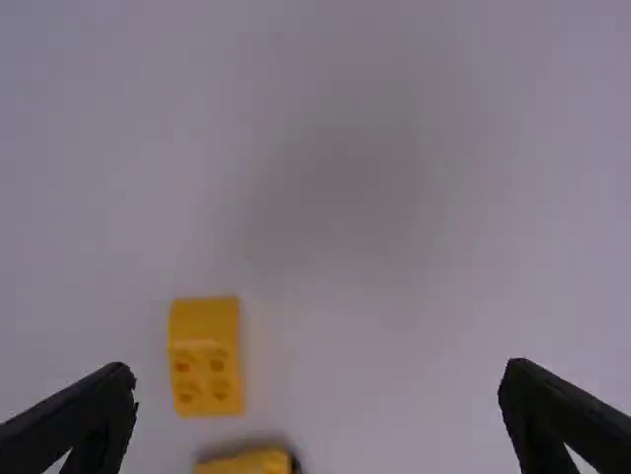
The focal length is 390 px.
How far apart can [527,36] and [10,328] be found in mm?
276

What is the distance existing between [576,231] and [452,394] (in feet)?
0.347

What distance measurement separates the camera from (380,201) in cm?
18.1

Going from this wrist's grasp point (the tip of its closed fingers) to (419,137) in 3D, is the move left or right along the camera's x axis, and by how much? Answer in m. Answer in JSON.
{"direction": "right", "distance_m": 0.046}

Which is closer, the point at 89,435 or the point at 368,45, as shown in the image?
the point at 89,435

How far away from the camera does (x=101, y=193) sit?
0.570 feet

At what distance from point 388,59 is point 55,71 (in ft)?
0.462

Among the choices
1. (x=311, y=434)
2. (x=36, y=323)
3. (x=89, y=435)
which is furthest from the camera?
(x=311, y=434)

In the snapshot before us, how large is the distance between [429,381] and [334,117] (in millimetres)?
145

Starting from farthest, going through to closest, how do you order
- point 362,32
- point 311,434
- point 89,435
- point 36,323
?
point 311,434 → point 36,323 → point 362,32 → point 89,435

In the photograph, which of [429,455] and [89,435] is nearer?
[89,435]

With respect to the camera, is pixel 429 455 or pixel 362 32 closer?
pixel 362 32

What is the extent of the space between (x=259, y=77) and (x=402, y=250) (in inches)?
4.02

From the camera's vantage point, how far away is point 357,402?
20.8 cm

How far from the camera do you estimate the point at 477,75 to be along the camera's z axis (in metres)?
0.170

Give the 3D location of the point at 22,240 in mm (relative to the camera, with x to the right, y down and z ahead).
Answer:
(-136, -1, 177)

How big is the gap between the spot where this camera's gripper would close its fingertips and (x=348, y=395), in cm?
12.2

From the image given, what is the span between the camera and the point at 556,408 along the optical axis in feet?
0.238

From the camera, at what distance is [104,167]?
0.171 metres

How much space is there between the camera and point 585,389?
0.214 m

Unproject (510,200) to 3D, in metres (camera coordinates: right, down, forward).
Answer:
(0.093, -0.020, 0.184)

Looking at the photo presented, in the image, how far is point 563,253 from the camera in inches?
7.59

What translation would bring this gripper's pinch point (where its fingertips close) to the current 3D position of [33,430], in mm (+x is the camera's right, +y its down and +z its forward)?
(-48, -4, -31)

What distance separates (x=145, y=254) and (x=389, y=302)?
0.121 meters

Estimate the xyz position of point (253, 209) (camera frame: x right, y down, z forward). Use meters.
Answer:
(-0.029, -0.015, 0.179)

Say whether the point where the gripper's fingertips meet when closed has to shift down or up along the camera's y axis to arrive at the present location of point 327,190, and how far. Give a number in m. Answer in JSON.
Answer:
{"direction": "up", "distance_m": 0.059}

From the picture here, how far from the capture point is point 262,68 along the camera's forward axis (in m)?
0.164
